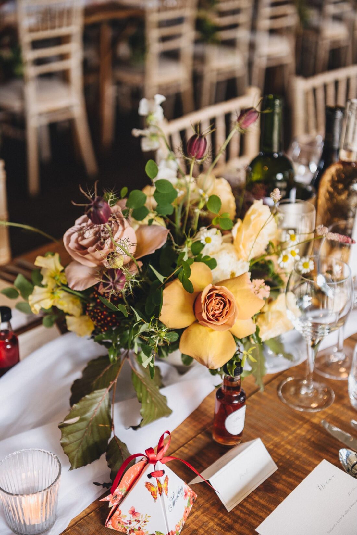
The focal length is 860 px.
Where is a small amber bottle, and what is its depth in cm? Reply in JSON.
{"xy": [229, 410], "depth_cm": 102.3}
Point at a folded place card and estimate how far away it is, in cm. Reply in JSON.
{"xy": [239, 472], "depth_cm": 98.9}
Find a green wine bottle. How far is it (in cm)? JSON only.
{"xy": [270, 155], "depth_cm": 131.5}
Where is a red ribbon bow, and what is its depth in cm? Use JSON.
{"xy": [153, 461], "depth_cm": 92.3}
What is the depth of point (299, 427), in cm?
107.9
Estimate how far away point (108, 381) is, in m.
1.049
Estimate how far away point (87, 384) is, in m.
1.058
